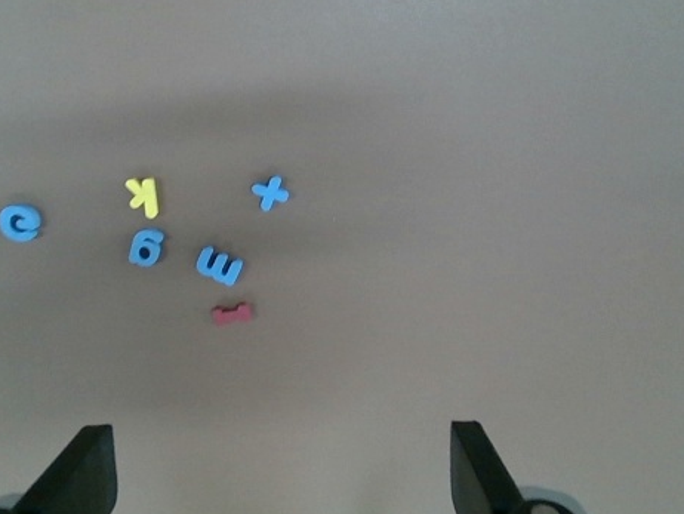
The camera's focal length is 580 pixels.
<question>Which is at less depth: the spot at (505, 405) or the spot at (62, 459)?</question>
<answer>The spot at (62, 459).</answer>
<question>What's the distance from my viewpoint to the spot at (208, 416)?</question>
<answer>55.6 cm.</answer>
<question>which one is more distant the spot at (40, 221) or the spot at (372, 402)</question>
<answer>The spot at (372, 402).</answer>
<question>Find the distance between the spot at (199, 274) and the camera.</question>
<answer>50.2 cm.</answer>
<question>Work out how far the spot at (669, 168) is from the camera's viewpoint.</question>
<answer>48.1 cm.</answer>
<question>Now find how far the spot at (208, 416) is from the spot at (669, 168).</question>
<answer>46.9 cm.</answer>
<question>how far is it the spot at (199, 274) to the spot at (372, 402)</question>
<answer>20.4 cm.</answer>
